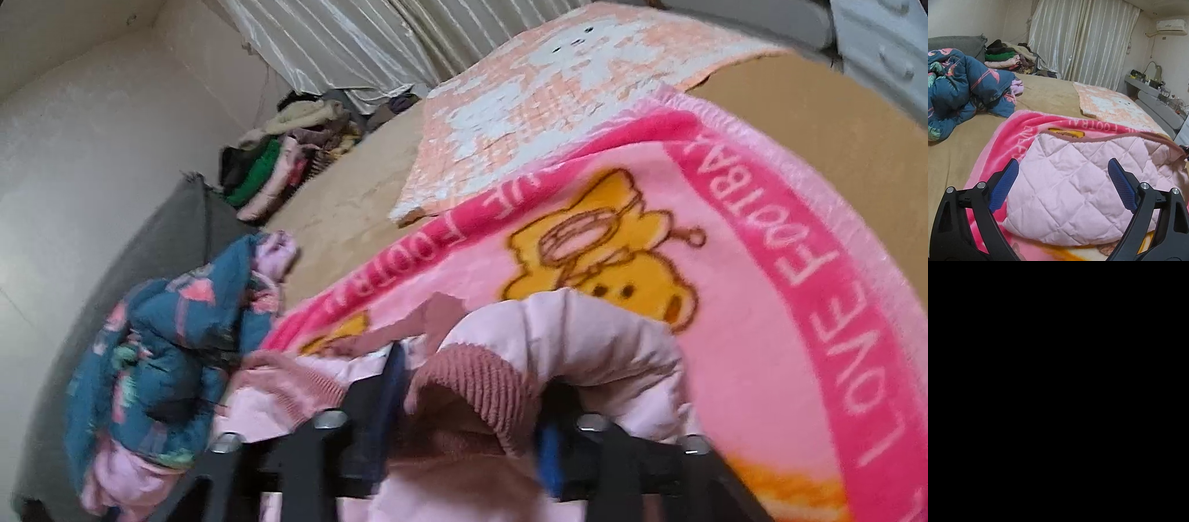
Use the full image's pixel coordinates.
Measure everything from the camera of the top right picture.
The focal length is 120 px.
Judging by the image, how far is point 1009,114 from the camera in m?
0.61

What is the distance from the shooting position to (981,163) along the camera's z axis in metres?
0.34

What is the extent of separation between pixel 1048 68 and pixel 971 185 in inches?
100.32

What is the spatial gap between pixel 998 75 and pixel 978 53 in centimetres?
125.4

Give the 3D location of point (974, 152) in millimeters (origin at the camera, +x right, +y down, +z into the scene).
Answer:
(-312, 85, 379)

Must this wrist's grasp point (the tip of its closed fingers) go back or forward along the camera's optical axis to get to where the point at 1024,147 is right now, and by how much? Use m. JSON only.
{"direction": "forward", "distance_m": 0.293}

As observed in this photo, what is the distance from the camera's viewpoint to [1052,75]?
2165 mm

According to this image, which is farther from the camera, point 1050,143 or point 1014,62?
point 1014,62

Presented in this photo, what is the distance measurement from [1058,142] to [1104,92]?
1267 mm

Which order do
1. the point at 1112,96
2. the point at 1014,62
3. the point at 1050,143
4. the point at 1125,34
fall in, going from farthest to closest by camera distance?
the point at 1125,34
the point at 1014,62
the point at 1112,96
the point at 1050,143

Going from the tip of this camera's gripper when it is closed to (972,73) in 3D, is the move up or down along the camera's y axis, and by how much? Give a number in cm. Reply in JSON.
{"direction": "up", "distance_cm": 30.3}

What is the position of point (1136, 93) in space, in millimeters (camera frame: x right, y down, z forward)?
(1667, -775, 2181)

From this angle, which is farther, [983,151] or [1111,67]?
[1111,67]

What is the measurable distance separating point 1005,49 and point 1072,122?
5.563ft

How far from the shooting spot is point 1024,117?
552 millimetres

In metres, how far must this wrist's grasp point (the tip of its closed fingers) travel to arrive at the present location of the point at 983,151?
0.38

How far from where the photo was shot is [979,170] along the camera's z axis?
1.060 ft

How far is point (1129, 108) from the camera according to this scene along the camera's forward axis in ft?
3.34

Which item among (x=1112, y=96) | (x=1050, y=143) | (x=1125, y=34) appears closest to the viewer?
(x=1050, y=143)

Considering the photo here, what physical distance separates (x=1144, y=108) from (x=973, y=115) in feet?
7.58

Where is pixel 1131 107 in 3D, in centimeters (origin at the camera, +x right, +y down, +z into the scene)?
(72.6, -22.8, 107.3)

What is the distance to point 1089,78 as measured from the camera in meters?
2.46

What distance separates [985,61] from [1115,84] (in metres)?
2.61

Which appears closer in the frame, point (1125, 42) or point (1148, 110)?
point (1148, 110)

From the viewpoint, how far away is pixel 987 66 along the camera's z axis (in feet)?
4.77

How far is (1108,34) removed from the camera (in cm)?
185.4

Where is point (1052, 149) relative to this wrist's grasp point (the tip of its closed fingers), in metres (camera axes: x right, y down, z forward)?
(-0.020, 0.017, 0.178)
